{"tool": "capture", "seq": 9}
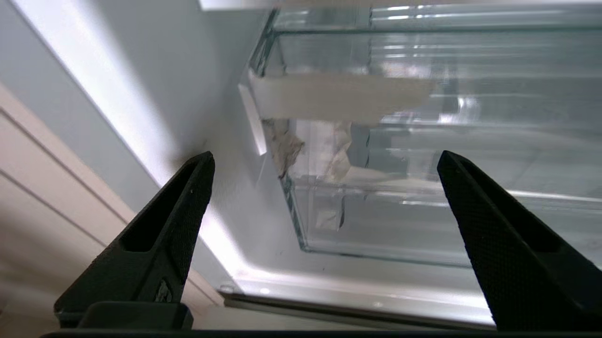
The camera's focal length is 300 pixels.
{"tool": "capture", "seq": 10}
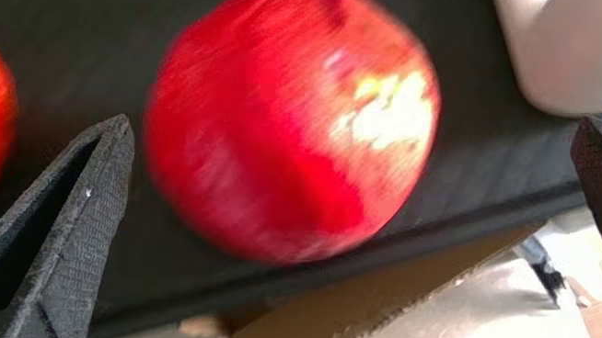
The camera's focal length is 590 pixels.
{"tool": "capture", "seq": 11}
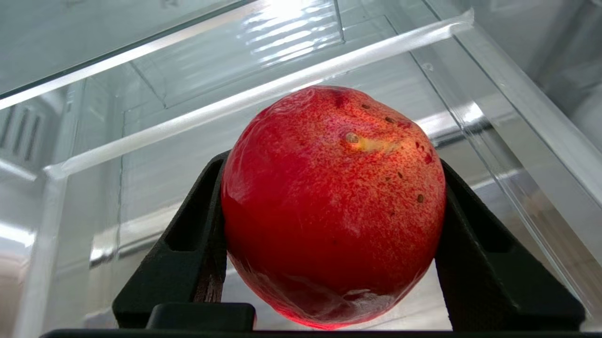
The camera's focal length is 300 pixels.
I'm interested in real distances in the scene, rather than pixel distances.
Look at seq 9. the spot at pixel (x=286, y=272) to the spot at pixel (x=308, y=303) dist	36 mm.
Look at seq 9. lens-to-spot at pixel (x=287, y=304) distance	238 mm.
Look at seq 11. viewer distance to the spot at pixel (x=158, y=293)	66 mm.
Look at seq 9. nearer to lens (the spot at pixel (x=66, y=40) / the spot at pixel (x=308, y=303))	The spot at pixel (x=66, y=40).
